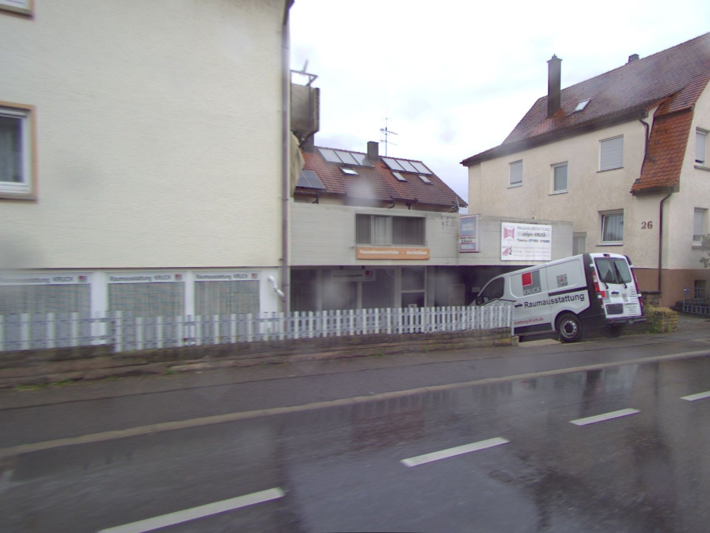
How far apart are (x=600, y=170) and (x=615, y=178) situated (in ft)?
2.46

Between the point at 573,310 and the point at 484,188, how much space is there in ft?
45.5

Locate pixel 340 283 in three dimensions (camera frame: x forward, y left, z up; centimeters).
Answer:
(1206, 40, -44)

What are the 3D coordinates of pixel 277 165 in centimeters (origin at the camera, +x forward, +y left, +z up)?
(905, 158, 199)

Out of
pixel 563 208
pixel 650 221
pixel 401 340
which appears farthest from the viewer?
pixel 563 208

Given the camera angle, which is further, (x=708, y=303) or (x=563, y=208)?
(x=563, y=208)

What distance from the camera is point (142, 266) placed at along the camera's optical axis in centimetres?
809

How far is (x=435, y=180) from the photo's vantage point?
3375cm

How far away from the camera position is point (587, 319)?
9.67 metres

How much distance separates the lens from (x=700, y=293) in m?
16.0

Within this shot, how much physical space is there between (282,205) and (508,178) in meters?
15.6

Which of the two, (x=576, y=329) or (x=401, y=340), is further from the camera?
(x=576, y=329)

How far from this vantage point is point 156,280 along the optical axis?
8228mm

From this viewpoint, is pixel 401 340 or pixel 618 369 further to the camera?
pixel 618 369

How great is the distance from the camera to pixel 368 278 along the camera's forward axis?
40.9ft

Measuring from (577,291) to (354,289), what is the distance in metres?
5.69

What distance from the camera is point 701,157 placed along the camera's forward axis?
1576 centimetres

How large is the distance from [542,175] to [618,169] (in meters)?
3.58

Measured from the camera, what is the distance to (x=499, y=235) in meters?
11.8

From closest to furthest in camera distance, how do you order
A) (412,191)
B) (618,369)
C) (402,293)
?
1. (618,369)
2. (402,293)
3. (412,191)

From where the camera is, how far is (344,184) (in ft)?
91.8

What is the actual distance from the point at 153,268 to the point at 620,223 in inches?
628

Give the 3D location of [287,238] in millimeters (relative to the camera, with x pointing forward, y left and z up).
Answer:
(9153, 1392, 555)
